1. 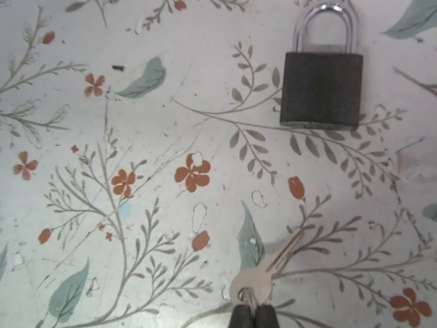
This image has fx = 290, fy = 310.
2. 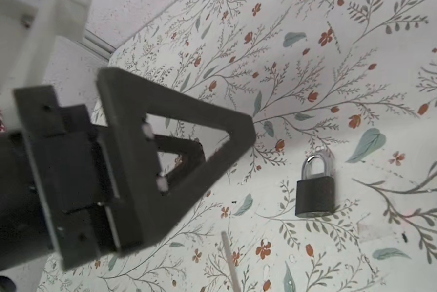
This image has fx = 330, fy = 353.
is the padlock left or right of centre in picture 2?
right

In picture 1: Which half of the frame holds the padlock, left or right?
right

